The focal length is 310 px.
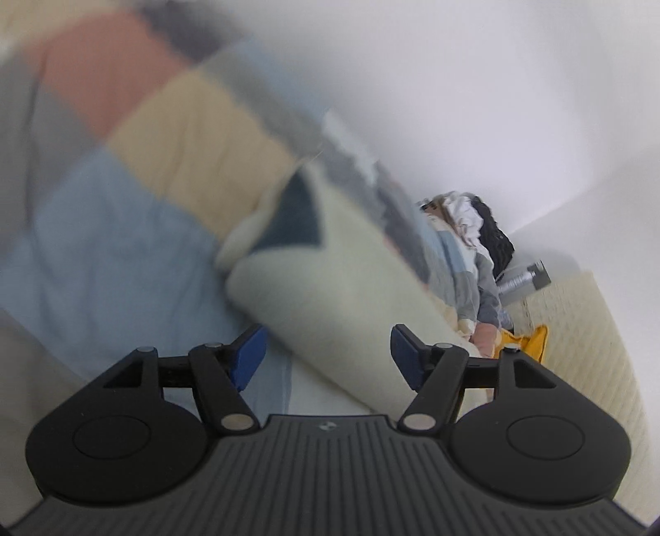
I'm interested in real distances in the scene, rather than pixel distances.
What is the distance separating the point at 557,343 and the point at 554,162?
98.0cm

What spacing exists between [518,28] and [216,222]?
145.4 cm

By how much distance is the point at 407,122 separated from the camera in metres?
1.254

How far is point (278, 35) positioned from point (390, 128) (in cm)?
63.2

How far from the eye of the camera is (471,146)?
131.2cm

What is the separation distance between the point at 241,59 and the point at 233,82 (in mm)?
112

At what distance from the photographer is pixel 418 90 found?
3.769ft

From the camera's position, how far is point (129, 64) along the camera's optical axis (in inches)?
9.93

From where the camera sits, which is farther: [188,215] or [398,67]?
[398,67]

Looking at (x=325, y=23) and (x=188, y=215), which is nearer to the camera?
(x=188, y=215)

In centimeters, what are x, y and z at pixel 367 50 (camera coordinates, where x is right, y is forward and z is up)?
(15.0, 103.7, 83.9)

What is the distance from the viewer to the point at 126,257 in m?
0.190

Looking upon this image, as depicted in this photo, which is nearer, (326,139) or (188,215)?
(188,215)

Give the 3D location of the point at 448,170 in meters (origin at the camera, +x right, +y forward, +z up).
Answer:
(0.579, 1.411, 0.444)

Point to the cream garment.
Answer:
[338,284]

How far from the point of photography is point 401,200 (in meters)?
0.797

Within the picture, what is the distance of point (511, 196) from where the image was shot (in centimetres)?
148.4

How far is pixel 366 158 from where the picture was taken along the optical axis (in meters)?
0.729
